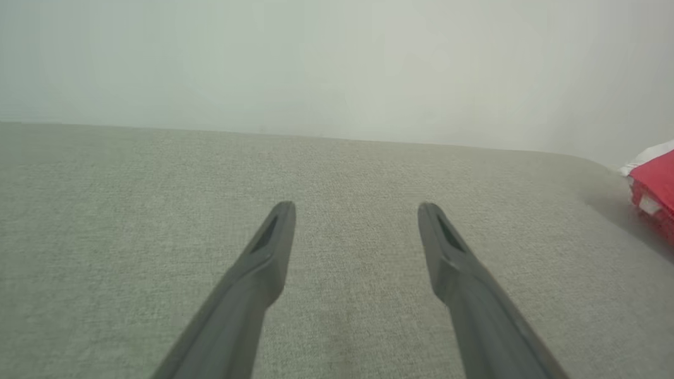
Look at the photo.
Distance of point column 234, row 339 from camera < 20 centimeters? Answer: Yes.
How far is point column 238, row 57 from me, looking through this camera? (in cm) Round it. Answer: Approximately 48 centimeters.
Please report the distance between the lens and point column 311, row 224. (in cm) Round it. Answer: Approximately 22 centimeters.
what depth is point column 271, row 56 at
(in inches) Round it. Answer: Approximately 19 inches.
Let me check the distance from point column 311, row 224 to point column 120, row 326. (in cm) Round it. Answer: Approximately 12 centimeters.
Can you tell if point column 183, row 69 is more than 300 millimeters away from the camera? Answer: Yes.
